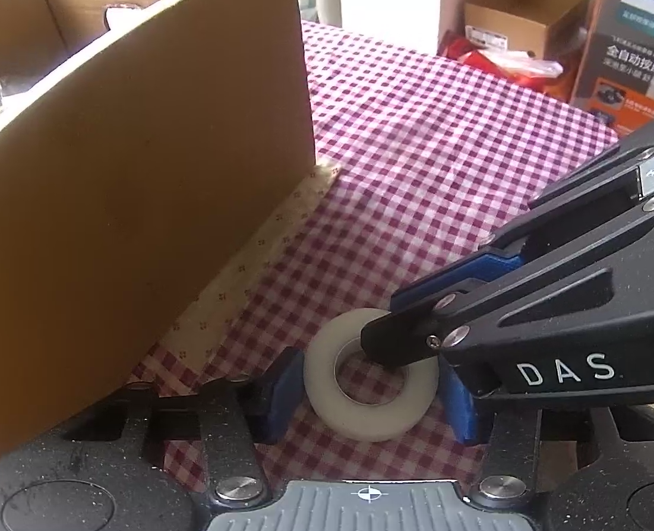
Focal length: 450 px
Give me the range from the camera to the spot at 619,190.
~10.2 cm
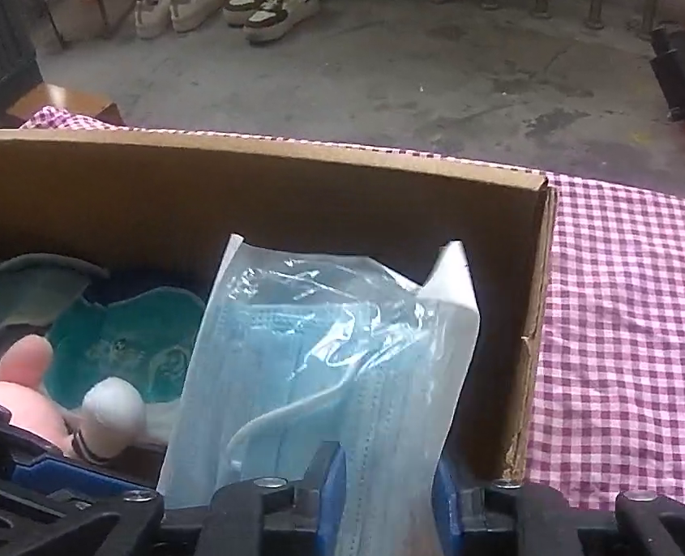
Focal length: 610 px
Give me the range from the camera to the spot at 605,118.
~111.1 cm
